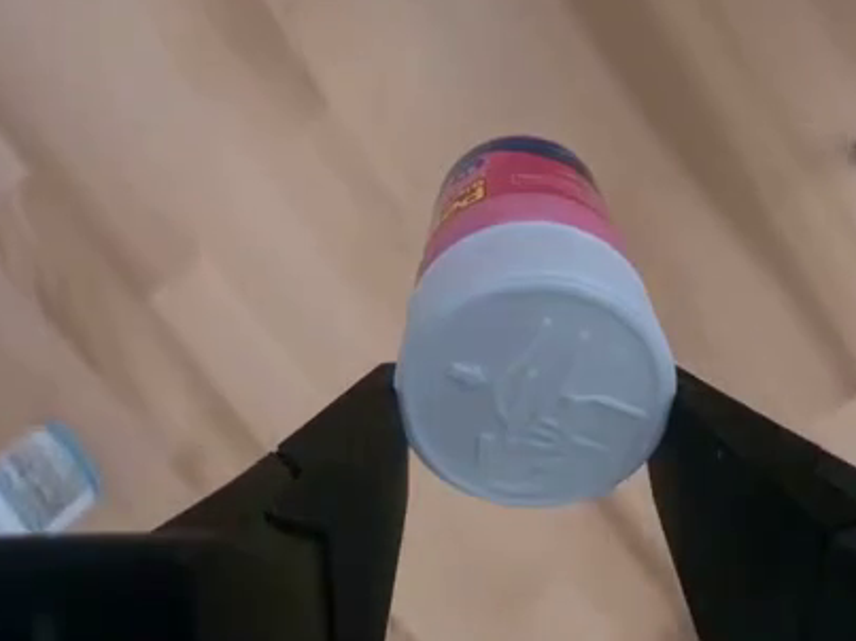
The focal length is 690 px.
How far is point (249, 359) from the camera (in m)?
0.349
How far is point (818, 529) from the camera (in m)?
0.061
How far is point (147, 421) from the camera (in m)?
0.362
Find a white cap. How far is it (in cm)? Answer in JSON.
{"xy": [538, 370], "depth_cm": 8.8}
